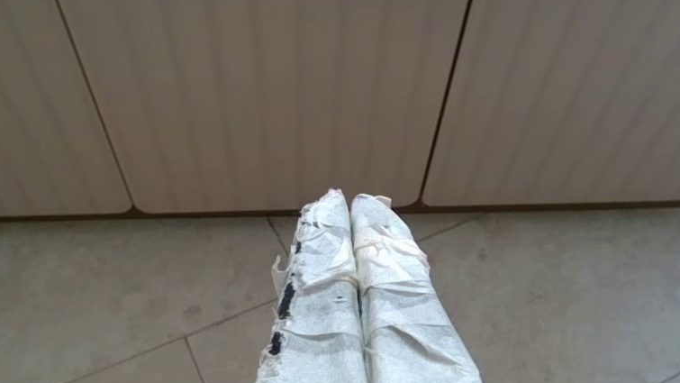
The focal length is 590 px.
What depth does the camera see the cabinet doors near (263, 55) at? Report lengths in centimetres. No need to be exact. Digits only.
67
Figure out whether the spot at pixel (0, 245) or the spot at pixel (495, 62) is nearer the camera.
spot at pixel (495, 62)
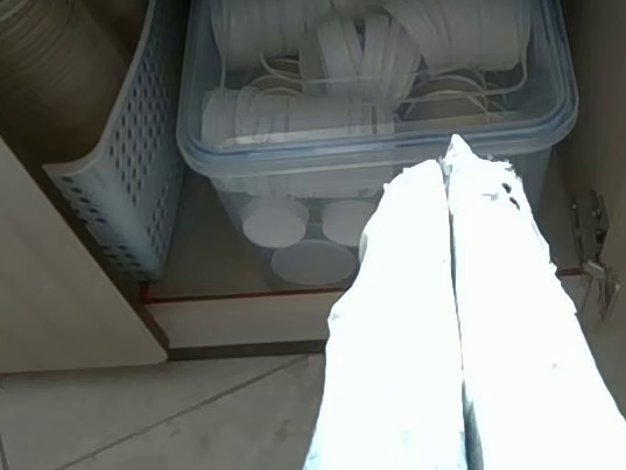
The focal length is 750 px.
What depth does the camera see the spot at pixel (510, 1) at? Report lengths in centimetres. No need to be exact. Digits only.
64
